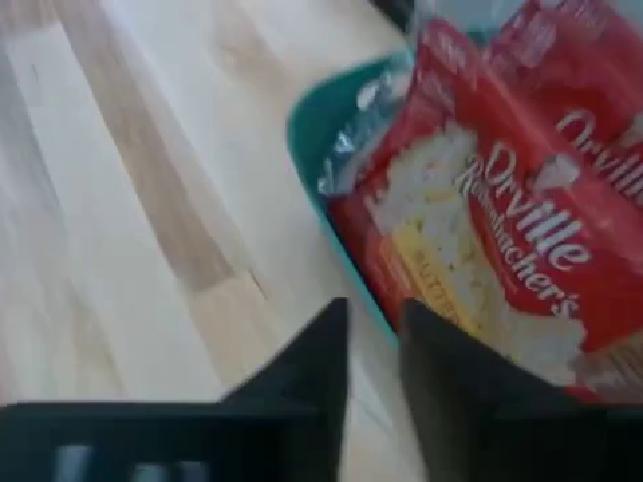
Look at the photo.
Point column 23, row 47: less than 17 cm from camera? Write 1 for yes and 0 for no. 0
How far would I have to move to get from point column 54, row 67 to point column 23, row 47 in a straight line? approx. 3.5 cm
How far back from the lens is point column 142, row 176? approx. 27.8 cm
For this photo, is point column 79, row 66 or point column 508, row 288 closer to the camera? point column 508, row 288
